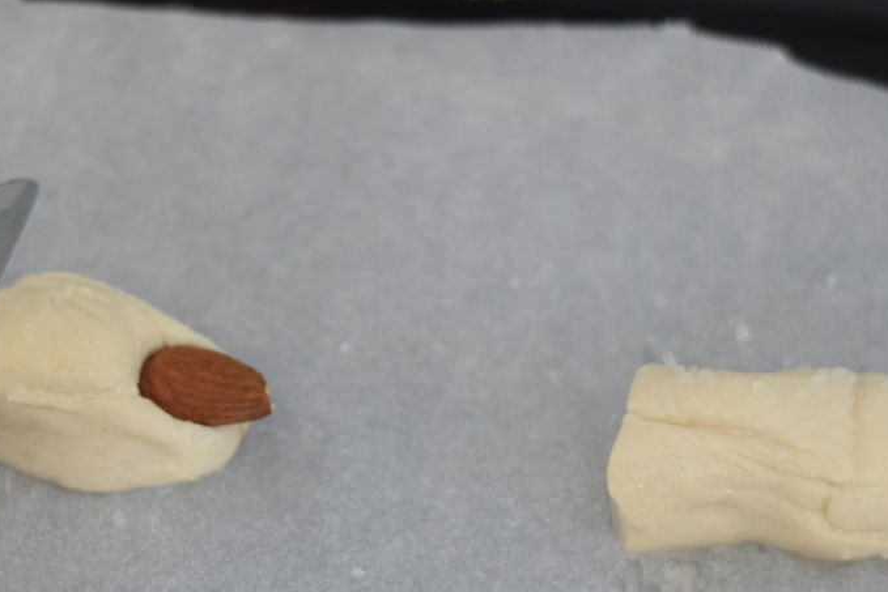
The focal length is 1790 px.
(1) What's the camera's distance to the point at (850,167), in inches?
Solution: 13.3 in
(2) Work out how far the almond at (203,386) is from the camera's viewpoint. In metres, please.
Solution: 0.298 m
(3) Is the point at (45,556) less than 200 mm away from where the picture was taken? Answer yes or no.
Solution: no
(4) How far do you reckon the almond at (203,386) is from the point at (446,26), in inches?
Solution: 4.1 in
